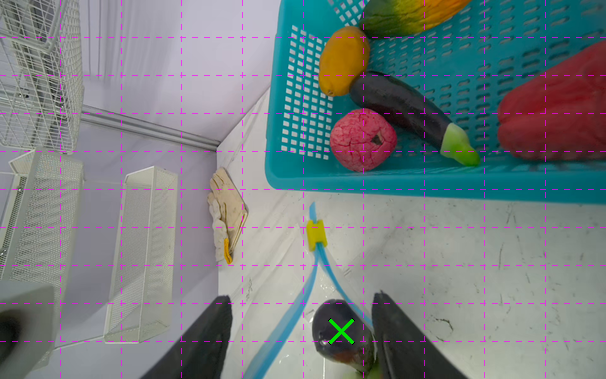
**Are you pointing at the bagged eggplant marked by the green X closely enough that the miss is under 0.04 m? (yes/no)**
No

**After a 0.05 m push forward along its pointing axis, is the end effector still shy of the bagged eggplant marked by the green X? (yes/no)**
No

